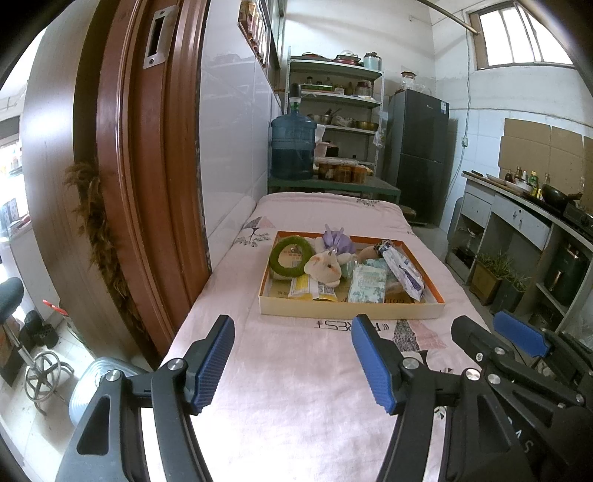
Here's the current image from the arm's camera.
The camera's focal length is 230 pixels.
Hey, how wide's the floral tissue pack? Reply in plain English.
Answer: That'd be about 53 mm.
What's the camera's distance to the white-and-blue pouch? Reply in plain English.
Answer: Depth: 344 mm.
